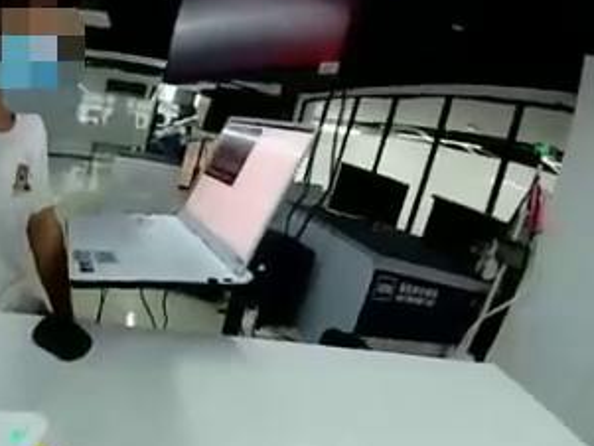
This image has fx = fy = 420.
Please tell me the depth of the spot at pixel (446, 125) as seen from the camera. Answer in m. 3.87 m
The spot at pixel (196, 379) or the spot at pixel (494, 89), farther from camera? the spot at pixel (494, 89)
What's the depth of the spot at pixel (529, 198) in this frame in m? 2.41 m
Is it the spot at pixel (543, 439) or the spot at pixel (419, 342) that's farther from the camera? the spot at pixel (419, 342)
